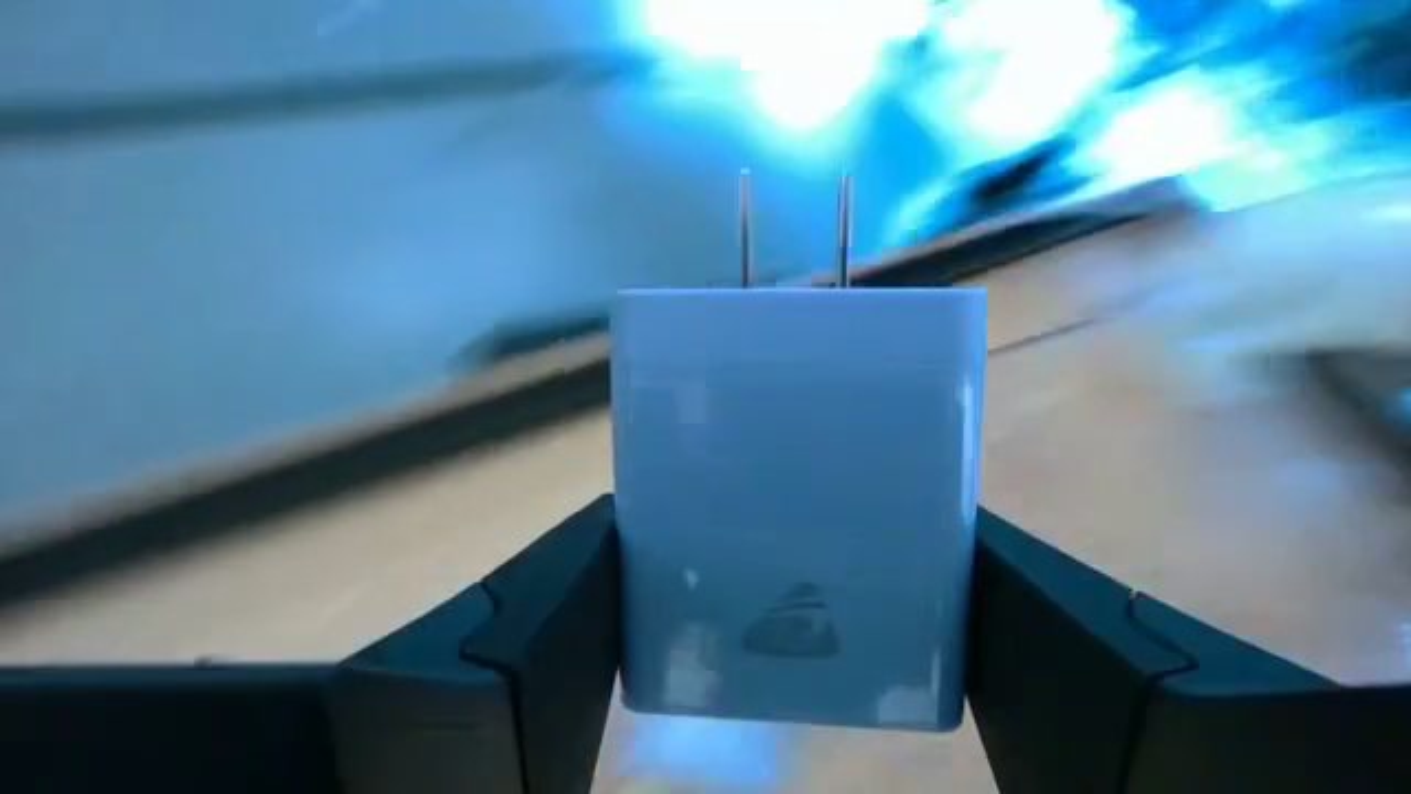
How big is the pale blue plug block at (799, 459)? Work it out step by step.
Real size ≈ 5.6 cm
Endpoints: (799, 290), (799, 722)
Size in the image = 722 - 290 = 432 px
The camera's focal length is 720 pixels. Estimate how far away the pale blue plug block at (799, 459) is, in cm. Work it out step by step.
Distance from the camera = focal length * real size / size in the image = 720 * 5.6 / 432 = 9.3 cm
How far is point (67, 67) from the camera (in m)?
1.134
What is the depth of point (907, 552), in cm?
8.9
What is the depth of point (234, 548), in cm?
26.0
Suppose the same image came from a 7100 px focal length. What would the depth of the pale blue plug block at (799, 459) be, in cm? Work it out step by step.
Distance from the camera = focal length * real size / size in the image = 7100 * 5.6 / 432 = 92.0 cm
